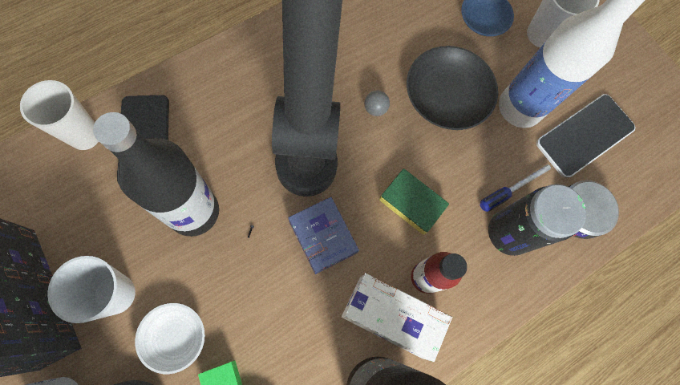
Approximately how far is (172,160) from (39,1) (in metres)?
1.66

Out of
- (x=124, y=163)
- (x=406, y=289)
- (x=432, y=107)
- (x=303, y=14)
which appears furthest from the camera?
(x=432, y=107)

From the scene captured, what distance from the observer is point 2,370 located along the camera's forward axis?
0.52 meters

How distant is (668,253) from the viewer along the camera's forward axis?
5.298ft

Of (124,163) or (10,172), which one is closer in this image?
(124,163)

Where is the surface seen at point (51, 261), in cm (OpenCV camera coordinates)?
(-40.1, 9.5, 65.8)

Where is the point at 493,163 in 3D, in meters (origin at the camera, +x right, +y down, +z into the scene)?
(0.242, -0.046, 0.744)

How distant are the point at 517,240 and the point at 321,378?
32.3 centimetres

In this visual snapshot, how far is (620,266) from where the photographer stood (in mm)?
1590

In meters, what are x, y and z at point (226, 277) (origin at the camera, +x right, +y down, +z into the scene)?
(-0.160, 0.121, 0.668)

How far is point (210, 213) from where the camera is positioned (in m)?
0.65

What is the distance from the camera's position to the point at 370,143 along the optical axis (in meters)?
0.74

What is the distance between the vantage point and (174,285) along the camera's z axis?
2.168 ft

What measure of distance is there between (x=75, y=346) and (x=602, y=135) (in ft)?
2.74

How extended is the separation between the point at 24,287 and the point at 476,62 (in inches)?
27.93

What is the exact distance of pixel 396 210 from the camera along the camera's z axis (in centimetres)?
69.6

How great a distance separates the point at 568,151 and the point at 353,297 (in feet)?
1.39

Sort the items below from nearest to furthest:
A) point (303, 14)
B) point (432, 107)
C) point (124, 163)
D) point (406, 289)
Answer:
point (303, 14), point (124, 163), point (406, 289), point (432, 107)

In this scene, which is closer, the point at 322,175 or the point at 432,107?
the point at 322,175

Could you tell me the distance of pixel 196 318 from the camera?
62.7 centimetres

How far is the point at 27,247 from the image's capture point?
0.62 m

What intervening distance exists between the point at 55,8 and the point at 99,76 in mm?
327
